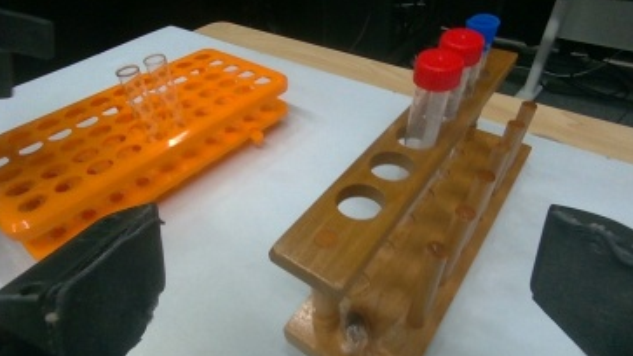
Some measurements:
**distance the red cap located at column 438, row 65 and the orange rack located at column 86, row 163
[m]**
Estimated: 0.237 m.

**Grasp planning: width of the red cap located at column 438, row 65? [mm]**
My estimate is 19 mm.

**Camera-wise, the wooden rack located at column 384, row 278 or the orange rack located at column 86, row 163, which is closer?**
The wooden rack, it seems.

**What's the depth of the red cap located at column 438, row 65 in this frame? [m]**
Looks like 0.164 m.

